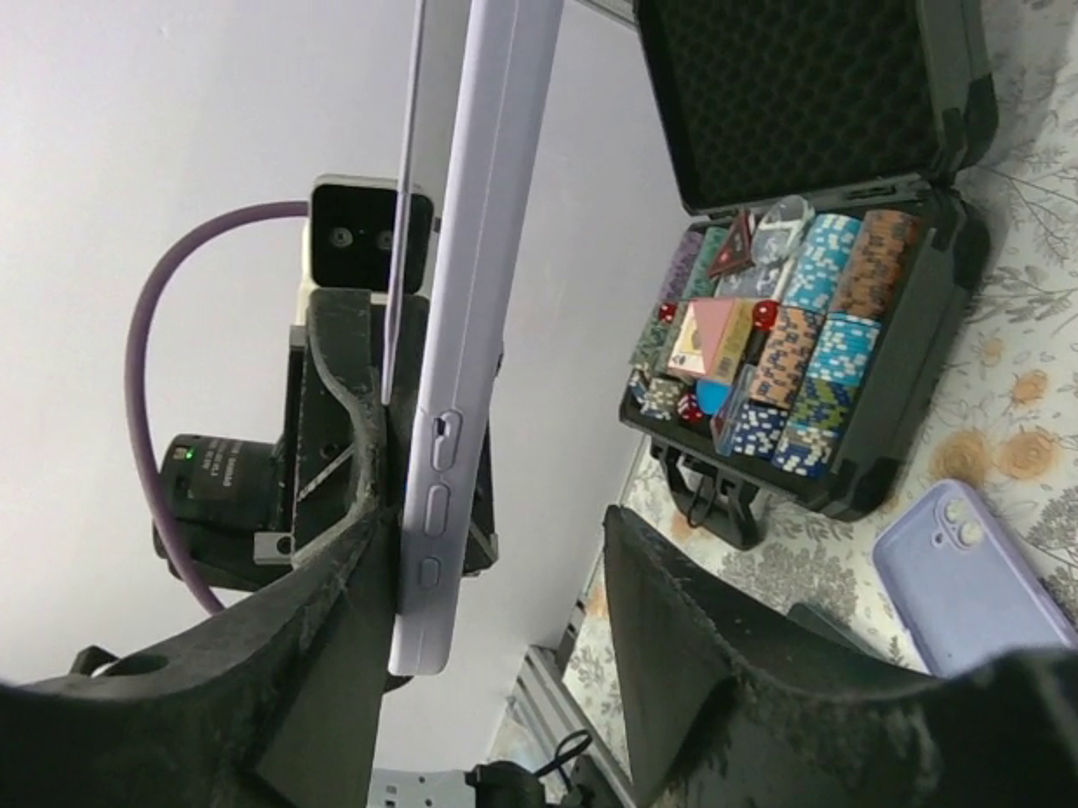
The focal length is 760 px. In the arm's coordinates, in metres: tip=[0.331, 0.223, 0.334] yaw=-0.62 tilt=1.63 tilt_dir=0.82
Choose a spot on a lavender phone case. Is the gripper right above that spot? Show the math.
Lavender phone case: at (972, 601)
Going straight down, the gripper lands: right of the picture
Error right in the picture: about -0.102 m
Error up in the picture: about 0.137 m
Picture right, in the arm's axes = (cos(yaw), sin(yaw)) = (cos(-0.62), sin(-0.62)) = (0.814, -0.581)
Picture up, in the arm's axes = (-sin(yaw), cos(yaw)) = (0.581, 0.814)
Move = error right * picture right + error up * picture up = -0.102 * (0.814, -0.581) + 0.137 * (0.581, 0.814) = (-0.003, 0.171) m
Goal = tip + move = (0.331, 0.223) + (-0.003, 0.171) = (0.328, 0.394) m
Distance to move = sqrt((-0.003)^2 + 0.171^2) = 0.171 m
Lined up (within 0.02 m)? 0.171 >= 0.02, so no
